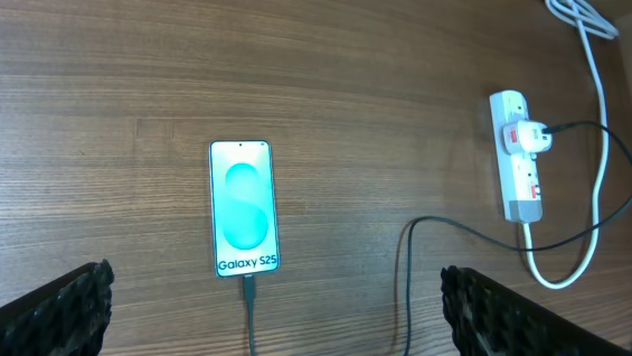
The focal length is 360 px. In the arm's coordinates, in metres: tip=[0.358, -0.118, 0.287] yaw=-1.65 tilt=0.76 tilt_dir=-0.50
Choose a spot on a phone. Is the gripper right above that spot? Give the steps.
Phone: pixel (244, 217)
Spot straight below the gripper: (176, 248)
Gap right in the image ~ 0.069 m
Gap up in the image ~ 0.033 m
Image right, in the arm's axes = (cos(yaw), sin(yaw)) = (cos(-1.65), sin(-1.65)) = (-0.079, -0.997)
Image up, in the arm's axes = (-sin(yaw), cos(yaw)) = (0.997, -0.079)
Move = gap right * image right + gap up * image up = 0.069 * (-0.079, -0.997) + 0.033 * (0.997, -0.079) = (0.027, -0.071) m
Goal = tip + move = (0.358, -0.118) + (0.027, -0.071) = (0.385, -0.189) m
Length of the move = sqrt(0.027**2 + (-0.071)**2) = 0.076 m
Lined up (within 0.02 m)? 0.076 >= 0.02, so no
